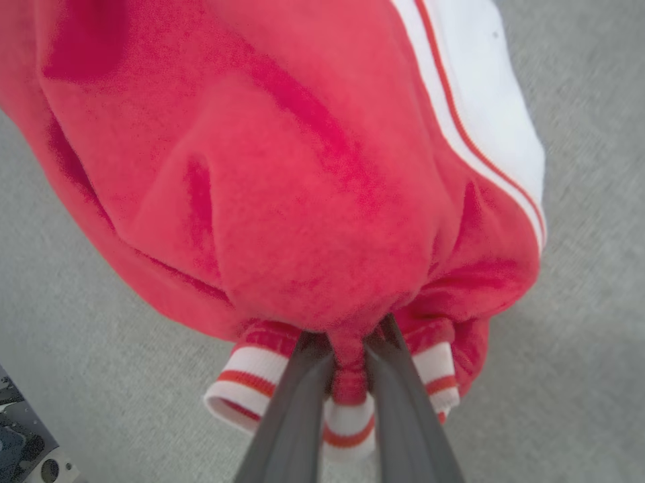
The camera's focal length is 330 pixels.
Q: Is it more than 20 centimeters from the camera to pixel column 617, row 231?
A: no
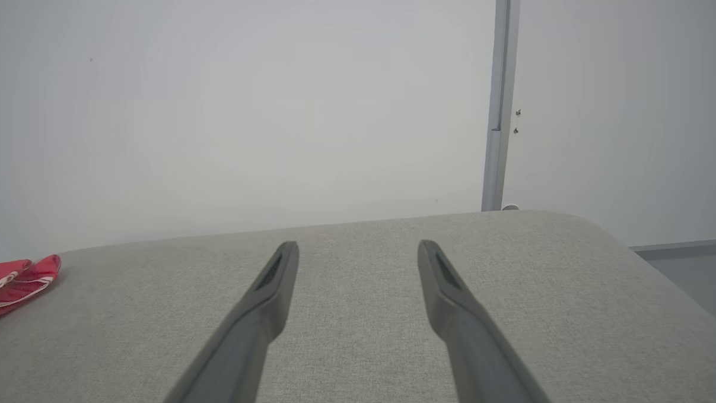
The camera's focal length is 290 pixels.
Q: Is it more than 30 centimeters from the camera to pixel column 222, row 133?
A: yes
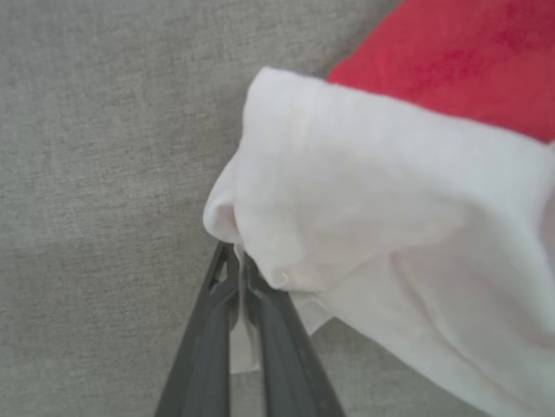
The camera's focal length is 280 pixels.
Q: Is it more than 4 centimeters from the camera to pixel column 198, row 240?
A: yes
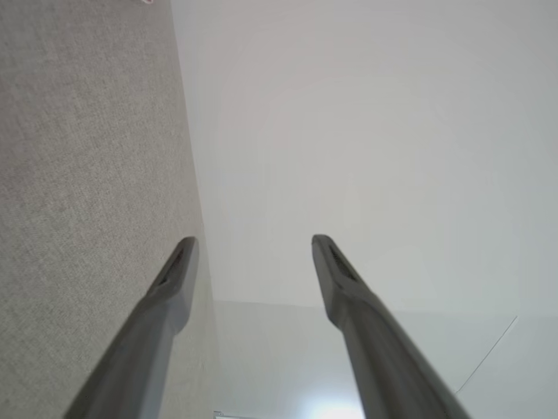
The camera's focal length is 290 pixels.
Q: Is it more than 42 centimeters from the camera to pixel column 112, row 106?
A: no
